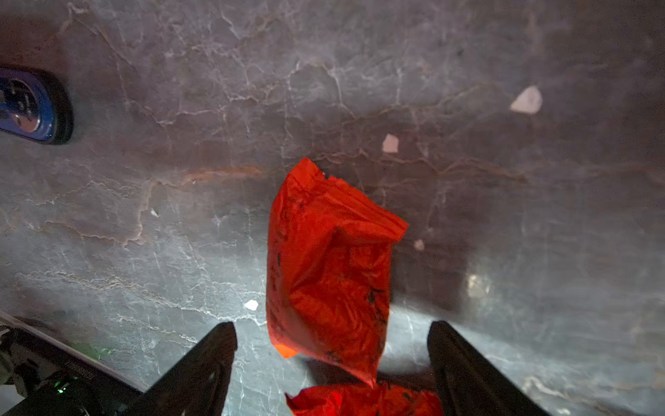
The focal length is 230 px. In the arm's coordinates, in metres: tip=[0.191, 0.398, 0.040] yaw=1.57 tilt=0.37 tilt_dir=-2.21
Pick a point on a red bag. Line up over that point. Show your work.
Red bag: pixel (327, 270)
Where the gripper would land: (329, 338)
Offset right in the picture ≈ -0.003 m
Offset up in the picture ≈ 0.025 m
Picture right, in the arm's axes = (cos(yaw), sin(yaw)) = (cos(1.57), sin(1.57)) = (0.001, 1.000)
Picture up, in the arm's axes = (-sin(yaw), cos(yaw)) = (-1.000, 0.001)
Move = offset right × picture right + offset up × picture up = -0.003 × (0.001, 1.000) + 0.025 × (-1.000, 0.001) = (-0.025, -0.003) m
Target = tip + move = (0.191, 0.398) + (-0.025, -0.003) = (0.166, 0.395) m
Length of the move = √((-0.025)² + (-0.003)²) = 0.025 m
Already lined up (within 0.02 m)? 0.025 ≥ 0.02, so no
